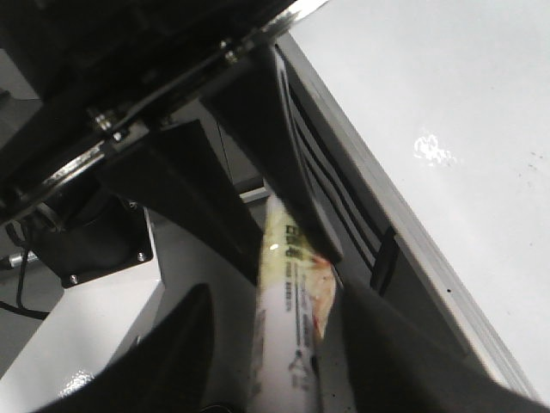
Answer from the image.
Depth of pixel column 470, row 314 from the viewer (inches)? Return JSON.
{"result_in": 11.3}

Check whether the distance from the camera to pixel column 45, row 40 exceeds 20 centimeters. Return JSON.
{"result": false}

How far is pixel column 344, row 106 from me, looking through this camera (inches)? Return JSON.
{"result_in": 16.1}

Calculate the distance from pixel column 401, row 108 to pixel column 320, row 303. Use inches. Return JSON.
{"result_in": 10.9}

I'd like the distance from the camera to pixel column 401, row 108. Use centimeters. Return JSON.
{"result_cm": 36.5}

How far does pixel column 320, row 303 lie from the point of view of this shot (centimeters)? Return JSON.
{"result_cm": 12.8}

